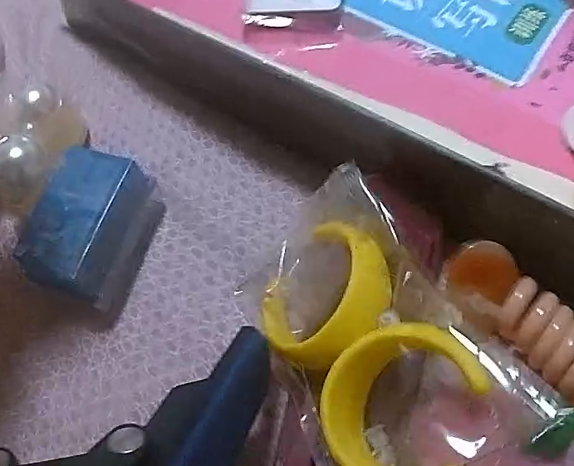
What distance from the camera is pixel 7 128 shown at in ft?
0.518

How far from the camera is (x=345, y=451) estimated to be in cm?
9.5

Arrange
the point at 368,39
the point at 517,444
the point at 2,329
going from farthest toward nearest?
1. the point at 368,39
2. the point at 2,329
3. the point at 517,444

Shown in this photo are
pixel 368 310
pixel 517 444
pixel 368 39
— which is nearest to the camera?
pixel 517 444

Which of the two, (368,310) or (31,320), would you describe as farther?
(31,320)

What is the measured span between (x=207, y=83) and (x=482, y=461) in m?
0.138

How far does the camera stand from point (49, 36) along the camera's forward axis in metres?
0.216

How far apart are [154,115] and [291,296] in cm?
9.5

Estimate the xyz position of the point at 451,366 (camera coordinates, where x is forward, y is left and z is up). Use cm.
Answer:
(9.8, -3.3, -2.8)

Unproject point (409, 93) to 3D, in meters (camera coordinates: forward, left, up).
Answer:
(0.177, -0.043, 0.051)

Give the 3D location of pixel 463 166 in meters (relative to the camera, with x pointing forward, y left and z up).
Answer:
(0.115, -0.042, 0.016)

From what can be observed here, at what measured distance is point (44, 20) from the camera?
22.5cm

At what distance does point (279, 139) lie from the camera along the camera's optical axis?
6.37 inches

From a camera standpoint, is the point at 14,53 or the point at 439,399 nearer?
the point at 439,399

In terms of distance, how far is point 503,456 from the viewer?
0.283 feet

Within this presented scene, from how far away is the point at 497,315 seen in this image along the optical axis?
12.2 cm

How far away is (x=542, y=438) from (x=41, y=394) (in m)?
0.133

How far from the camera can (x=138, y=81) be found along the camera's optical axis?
7.44 inches

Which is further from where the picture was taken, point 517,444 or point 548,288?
point 548,288

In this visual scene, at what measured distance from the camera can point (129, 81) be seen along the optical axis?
19.0 centimetres

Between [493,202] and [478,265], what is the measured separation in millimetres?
16

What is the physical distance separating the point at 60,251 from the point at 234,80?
72 millimetres

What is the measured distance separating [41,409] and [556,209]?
150 mm
